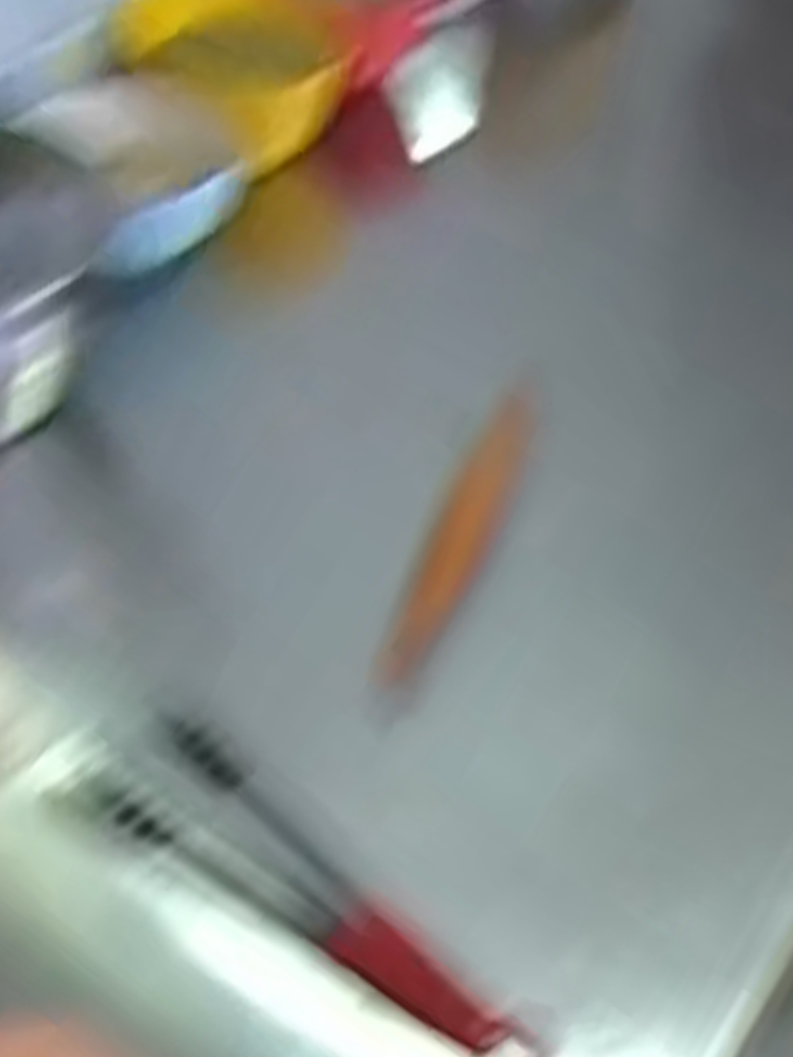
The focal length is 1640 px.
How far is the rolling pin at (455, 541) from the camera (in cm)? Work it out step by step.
Opposite edges: (528, 389), (389, 694)
Physical size ≈ 20.9 cm
Apparent size = √((528 - 389)² + (694 - 389)²) = 335 px
Distance from the camera = focal length · physical size / apparent size = 1640 · 20.9 / 335 = 102.3 cm
